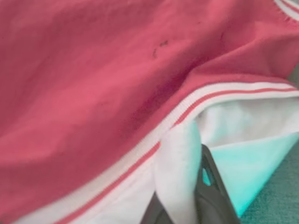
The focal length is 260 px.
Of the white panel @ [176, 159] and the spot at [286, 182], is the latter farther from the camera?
Yes
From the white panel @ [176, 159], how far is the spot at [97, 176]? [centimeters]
5.8
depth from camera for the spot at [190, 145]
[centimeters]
8.5
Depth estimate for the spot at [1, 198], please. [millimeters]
126
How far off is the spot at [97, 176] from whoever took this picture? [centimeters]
12.7
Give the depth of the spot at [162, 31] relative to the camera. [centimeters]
14.7
